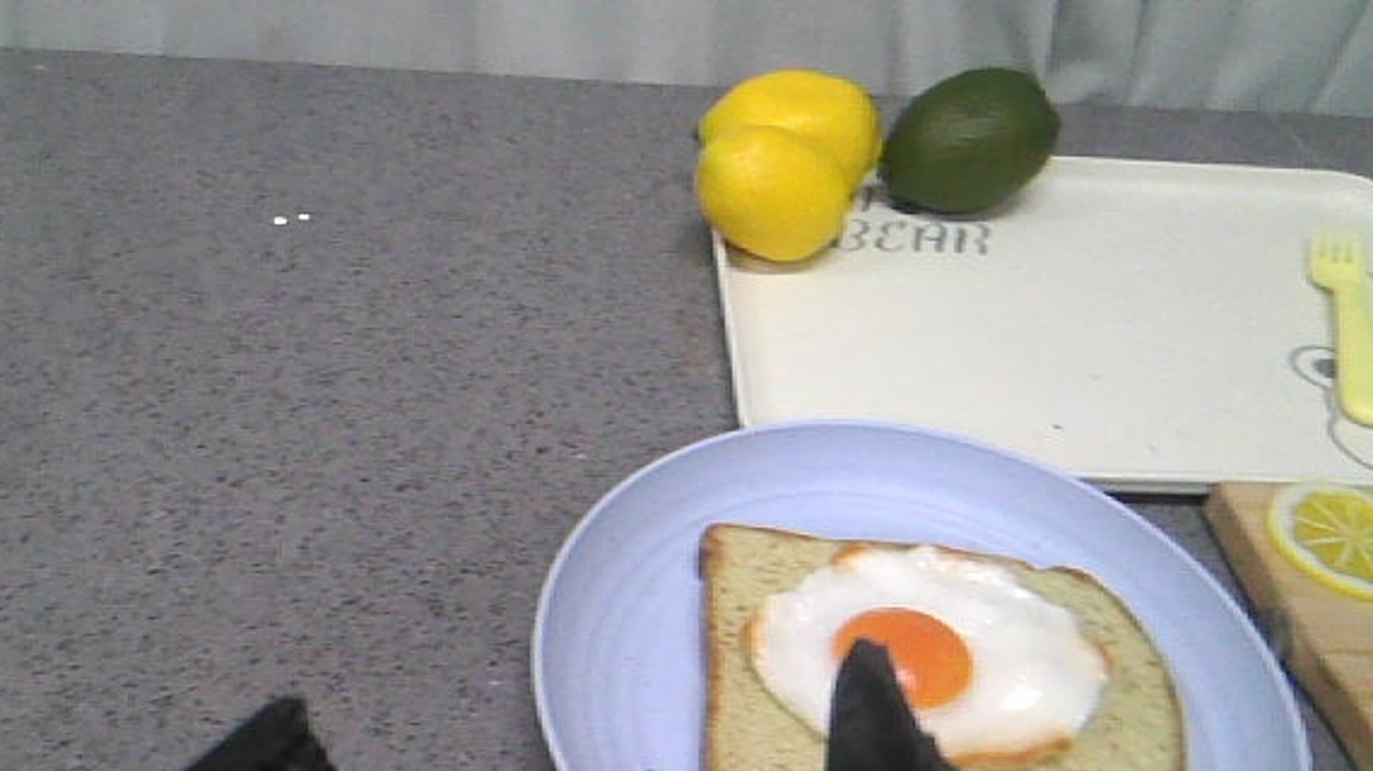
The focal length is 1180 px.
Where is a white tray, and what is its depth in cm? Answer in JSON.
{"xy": [1123, 326], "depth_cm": 54.1}
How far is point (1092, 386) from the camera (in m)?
0.505
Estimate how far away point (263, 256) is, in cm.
54.7
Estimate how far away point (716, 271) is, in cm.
54.6
